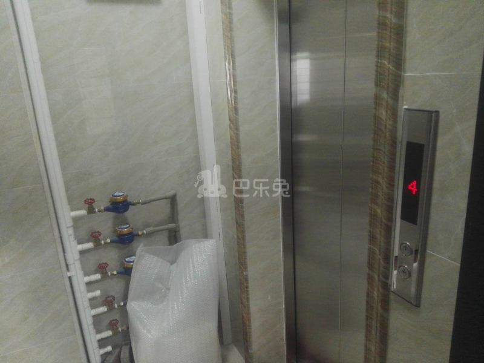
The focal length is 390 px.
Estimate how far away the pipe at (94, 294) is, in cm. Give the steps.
Edge pixels: (87, 296), (100, 292)
True size ≈ 7.0 cm
Apparent size = √((100 − 87)² + (296 − 292)²) = 14 px
Depth = focal length × true size ÷ apparent size = 390 × 7.0 ÷ 14 = 195.0 cm
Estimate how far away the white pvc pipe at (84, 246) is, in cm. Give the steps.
Edge pixels: (77, 248), (94, 244)
True size ≈ 8.3 cm
Apparent size = √((94 − 77)² + (248 − 244)²) = 17 px
Depth = focal length × true size ÷ apparent size = 390 × 8.3 ÷ 17 = 190.4 cm
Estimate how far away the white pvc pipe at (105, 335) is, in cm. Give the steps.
Edge pixels: (96, 338), (112, 332)
True size ≈ 9.0 cm
Apparent size = √((112 − 96)² + (338 − 332)²) = 17 px
Depth = focal length × true size ÷ apparent size = 390 × 9.0 ÷ 17 = 206.5 cm
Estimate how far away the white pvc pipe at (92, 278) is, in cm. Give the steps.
Edge pixels: (83, 280), (101, 275)
True size ≈ 8.9 cm
Apparent size = √((101 − 83)² + (280 − 275)²) = 19 px
Depth = focal length × true size ÷ apparent size = 390 × 8.9 ÷ 19 = 182.7 cm
